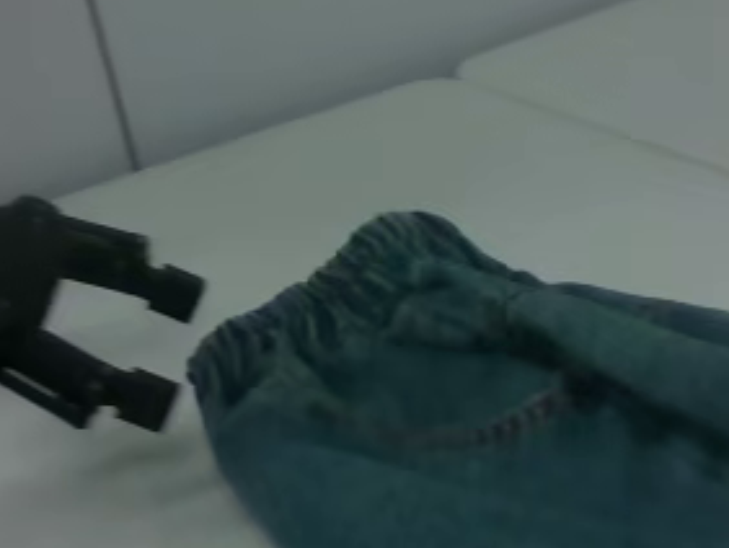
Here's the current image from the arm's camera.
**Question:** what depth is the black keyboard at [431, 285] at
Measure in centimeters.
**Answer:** Can't see any black keyboard.

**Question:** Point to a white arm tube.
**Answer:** Not in view.

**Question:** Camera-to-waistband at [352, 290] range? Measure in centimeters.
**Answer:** About 59.6 cm.

